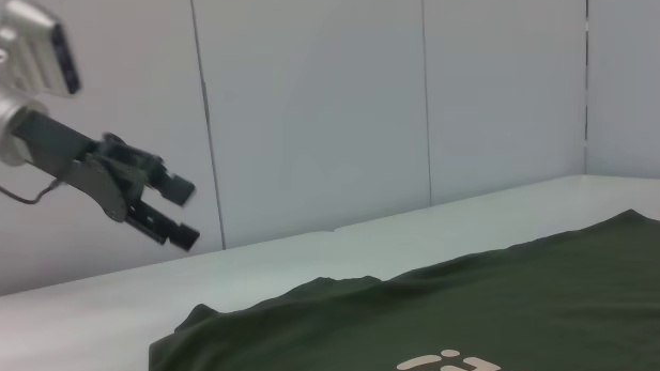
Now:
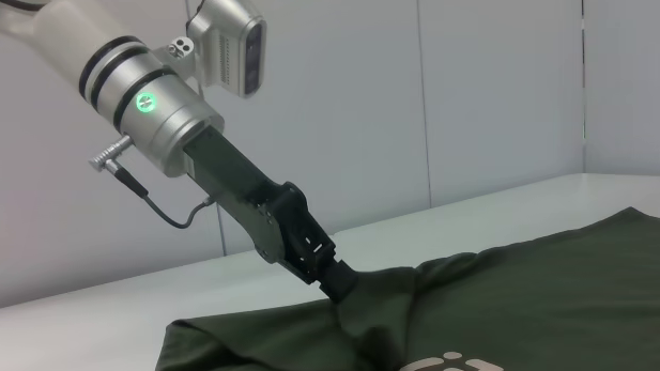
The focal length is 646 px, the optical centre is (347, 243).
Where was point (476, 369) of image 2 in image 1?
[473, 367]
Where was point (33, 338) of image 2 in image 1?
[31, 327]
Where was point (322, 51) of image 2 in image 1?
[325, 47]
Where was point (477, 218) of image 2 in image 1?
[477, 217]
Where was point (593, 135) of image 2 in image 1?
[594, 137]
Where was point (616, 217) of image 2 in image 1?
[616, 219]
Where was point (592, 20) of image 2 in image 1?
[596, 22]
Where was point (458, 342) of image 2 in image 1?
[455, 340]
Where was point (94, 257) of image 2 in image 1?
[93, 248]
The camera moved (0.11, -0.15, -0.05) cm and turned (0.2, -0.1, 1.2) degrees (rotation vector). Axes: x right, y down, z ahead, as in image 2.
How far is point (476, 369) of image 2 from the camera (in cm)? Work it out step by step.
In image 1: (473, 367)
Lens distortion: small
Corrected for the turn = (473, 367) rotated by (-0.2, 0.1, -1.2) degrees = (477, 367)
Shift in y = 367 − 369 = -2 px, too small to triangulate
Depth by eye ≈ 44.6 cm
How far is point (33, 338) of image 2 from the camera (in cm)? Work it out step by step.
In image 1: (31, 327)
Lens distortion: small
Corrected for the turn = (31, 327) rotated by (-0.2, 0.1, -1.2) degrees = (34, 336)
Shift in y = 336 − 338 = -2 px, too small to triangulate
Depth by eye ≈ 62.9 cm
